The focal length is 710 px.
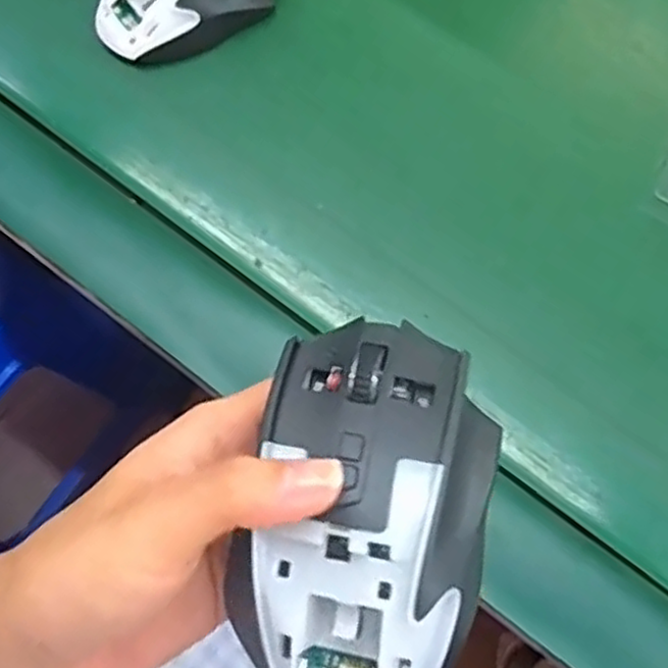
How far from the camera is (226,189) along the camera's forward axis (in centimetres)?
81.3

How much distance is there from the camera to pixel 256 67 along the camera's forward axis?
2.372 ft

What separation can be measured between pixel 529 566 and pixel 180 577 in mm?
208

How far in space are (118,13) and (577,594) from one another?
0.39 metres

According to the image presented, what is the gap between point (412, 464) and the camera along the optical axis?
0.669 feet

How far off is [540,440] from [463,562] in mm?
172

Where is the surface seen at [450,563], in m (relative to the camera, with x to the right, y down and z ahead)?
(0.031, 0.060, 0.202)

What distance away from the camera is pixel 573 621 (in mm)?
357

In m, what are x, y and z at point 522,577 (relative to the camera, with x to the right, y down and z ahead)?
(0.088, 0.112, 0.356)

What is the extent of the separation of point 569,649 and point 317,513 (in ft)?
0.73

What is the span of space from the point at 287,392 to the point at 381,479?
4.0 centimetres

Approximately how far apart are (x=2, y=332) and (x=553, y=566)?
0.43 metres

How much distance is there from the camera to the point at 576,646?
0.36 m

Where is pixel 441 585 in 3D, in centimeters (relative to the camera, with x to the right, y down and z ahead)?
(2.8, 6.5, 20.1)

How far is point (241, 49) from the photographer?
0.71m

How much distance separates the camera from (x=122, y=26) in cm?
38.0

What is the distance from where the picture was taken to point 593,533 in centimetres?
35.3

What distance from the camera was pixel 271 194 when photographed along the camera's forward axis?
798 millimetres
